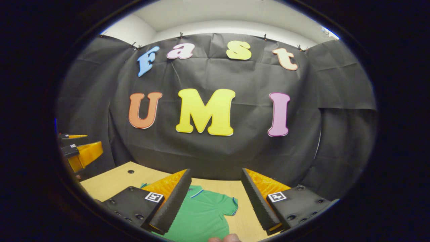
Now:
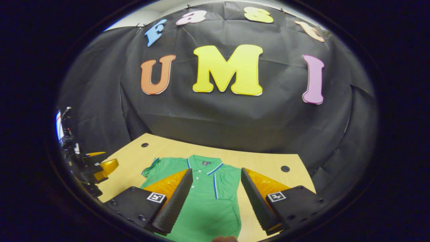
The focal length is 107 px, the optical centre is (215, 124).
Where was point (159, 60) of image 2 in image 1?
[147, 95]
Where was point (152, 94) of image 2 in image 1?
[138, 128]
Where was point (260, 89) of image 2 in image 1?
[231, 130]
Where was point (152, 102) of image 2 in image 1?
[138, 135]
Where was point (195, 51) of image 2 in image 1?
[179, 93]
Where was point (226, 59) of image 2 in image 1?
[205, 104]
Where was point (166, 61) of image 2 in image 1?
[153, 97]
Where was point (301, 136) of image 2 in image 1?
[271, 163]
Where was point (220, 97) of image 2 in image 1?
[199, 137]
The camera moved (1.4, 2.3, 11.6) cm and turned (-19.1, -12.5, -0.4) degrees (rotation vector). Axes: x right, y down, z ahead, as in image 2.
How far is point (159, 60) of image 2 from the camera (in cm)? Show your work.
Match in image 1: (147, 95)
Lens distortion: too large to triangulate
Estimated depth ≈ 50.4 cm
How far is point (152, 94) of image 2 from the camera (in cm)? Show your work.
Match in image 1: (138, 128)
Lens distortion: too large to triangulate
Estimated depth ≈ 59.5 cm
